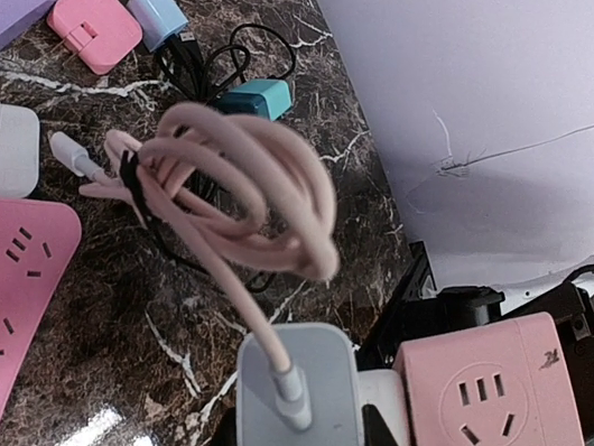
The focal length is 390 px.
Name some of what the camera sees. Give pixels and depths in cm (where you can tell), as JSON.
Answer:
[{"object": "pale pink cable", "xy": [239, 197]}, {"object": "white plug", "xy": [296, 398], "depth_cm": 7.4}, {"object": "teal charger", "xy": [257, 99], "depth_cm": 26.9}]

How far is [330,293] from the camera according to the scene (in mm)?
412

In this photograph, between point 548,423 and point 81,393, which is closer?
point 548,423

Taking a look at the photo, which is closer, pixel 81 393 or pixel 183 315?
pixel 81 393

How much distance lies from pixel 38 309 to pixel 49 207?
5.0 cm

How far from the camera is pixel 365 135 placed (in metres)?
0.595

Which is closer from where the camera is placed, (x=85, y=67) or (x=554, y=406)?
(x=554, y=406)

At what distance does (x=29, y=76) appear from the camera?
0.188 meters

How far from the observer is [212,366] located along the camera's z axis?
263 millimetres

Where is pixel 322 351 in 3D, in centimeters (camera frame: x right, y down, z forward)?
(0.6, 3.0, 8.7)

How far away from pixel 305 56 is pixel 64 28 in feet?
1.148

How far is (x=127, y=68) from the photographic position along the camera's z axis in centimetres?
25.2

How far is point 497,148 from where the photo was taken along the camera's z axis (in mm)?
597

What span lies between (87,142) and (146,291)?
0.104 meters

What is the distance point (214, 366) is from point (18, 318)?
154 mm

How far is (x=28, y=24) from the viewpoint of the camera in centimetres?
17.9

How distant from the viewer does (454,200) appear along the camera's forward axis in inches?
26.27

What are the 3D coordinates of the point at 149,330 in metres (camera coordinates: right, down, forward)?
(-0.095, 0.069, 0.230)
